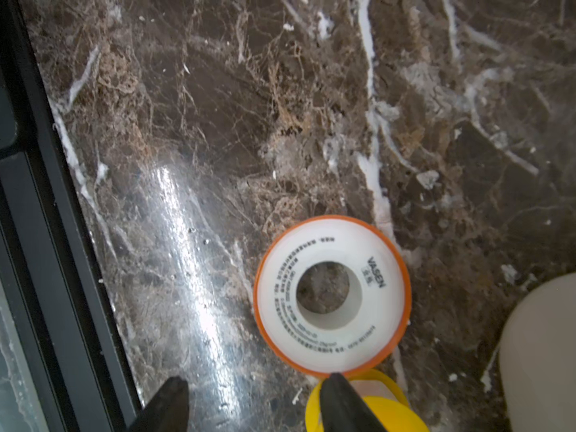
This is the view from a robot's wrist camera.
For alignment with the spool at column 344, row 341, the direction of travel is right.
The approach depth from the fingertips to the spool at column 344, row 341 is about 3.0 cm.
